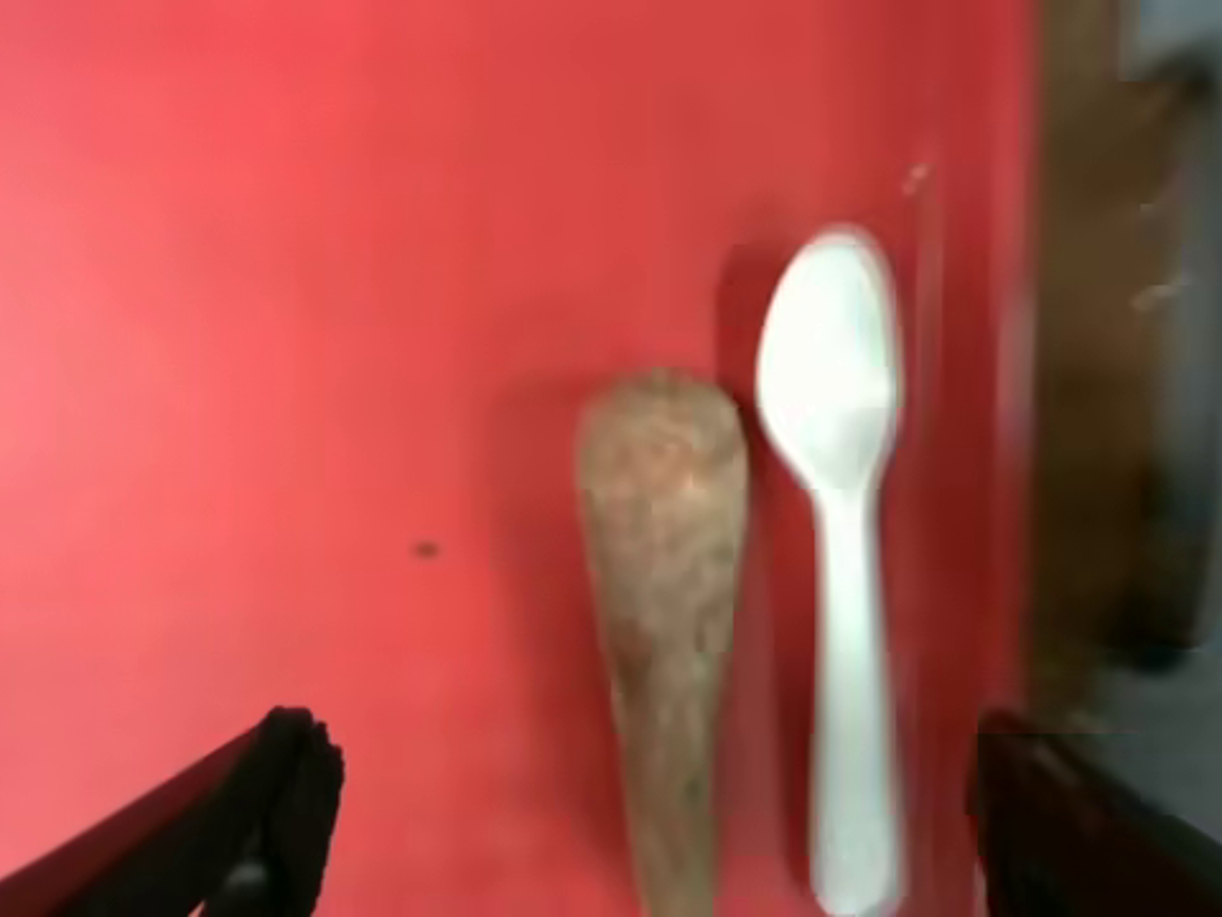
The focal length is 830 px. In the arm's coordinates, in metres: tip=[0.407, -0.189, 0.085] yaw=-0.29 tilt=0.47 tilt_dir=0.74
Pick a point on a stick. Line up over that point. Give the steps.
Stick: pixel (665, 589)
Going straight down, the gripper lands at: (546, 593)
Gap right in the image ~ 0.020 m
Gap up in the image ~ 0.005 m
Image right, in the arm's axes = (cos(yaw), sin(yaw)) = (cos(-0.29), sin(-0.29)) = (0.958, -0.286)
Image up, in the arm's axes = (-sin(yaw), cos(yaw)) = (0.286, 0.958)
Move = gap right * image right + gap up * image up = 0.020 * (0.958, -0.286) + 0.005 * (0.286, 0.958) = (0.021, -0.001) m
New position = tip + move = (0.407, -0.189) + (0.021, -0.001) = (0.428, -0.190) m
Distance to move = sqrt(0.021**2 + (-0.001)**2) = 0.021 m
Already lined up (within 0.02 m)? 0.021 >= 0.02, so no
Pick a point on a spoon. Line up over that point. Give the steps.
Spoon: pixel (843, 510)
Going straight down, the gripper lands at: (546, 593)
Gap right in the image ~ 0.066 m
Gap up in the image ~ 0.018 m
Image right, in the arm's axes = (cos(yaw), sin(yaw)) = (cos(-0.29), sin(-0.29)) = (0.958, -0.286)
Image up, in the arm's axes = (-sin(yaw), cos(yaw)) = (0.286, 0.958)
Move = gap right * image right + gap up * image up = 0.066 * (0.958, -0.286) + 0.018 * (0.286, 0.958) = (0.068, -0.002) m
New position = tip + move = (0.407, -0.189) + (0.068, -0.002) = (0.475, -0.191) m
Distance to move = sqrt(0.068**2 + (-0.002)**2) = 0.068 m
Already lined up (within 0.02 m)? 0.068 >= 0.02, so no
